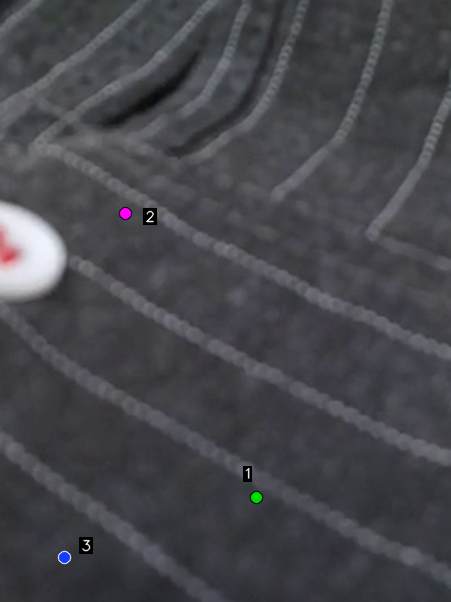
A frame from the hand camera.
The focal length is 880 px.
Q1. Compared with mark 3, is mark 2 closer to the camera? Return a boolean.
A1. False

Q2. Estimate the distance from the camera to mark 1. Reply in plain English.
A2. 9.1 cm from the camera.

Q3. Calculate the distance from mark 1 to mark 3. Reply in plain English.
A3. Close to 2.1 cm.

